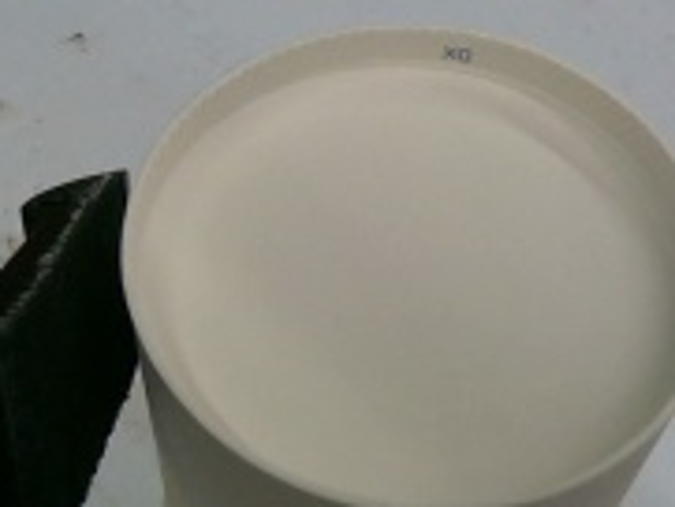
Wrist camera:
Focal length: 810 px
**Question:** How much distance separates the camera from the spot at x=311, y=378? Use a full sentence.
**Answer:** The spot at x=311, y=378 sits 0.08 m from the camera.

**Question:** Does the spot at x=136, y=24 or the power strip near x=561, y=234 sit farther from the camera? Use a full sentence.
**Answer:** I can't find the power strip in this picture.

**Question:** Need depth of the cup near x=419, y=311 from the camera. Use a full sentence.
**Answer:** The picture puts the cup near x=419, y=311 at a depth of 0.09 m.

